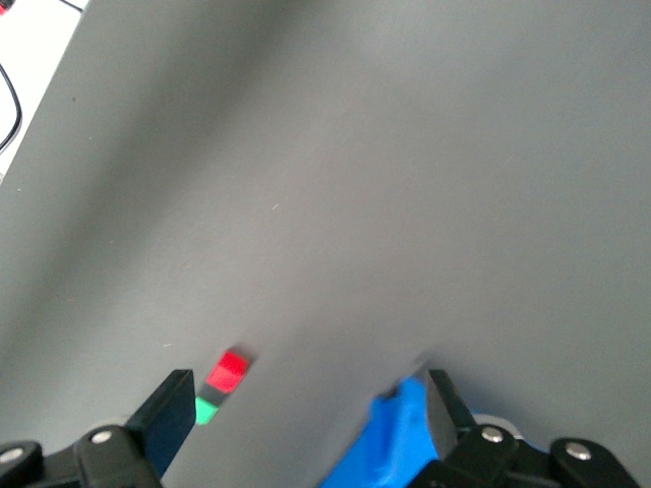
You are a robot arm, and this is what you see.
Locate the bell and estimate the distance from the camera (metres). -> I'd need a view that shows the bell, and this one doesn't.
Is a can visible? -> No
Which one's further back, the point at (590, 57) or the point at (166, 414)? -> The point at (590, 57)
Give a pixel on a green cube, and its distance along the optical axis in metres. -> (206, 411), 0.58 meters
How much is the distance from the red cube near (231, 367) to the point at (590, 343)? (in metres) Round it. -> 0.51 meters
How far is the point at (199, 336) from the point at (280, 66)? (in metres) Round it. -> 0.38 meters
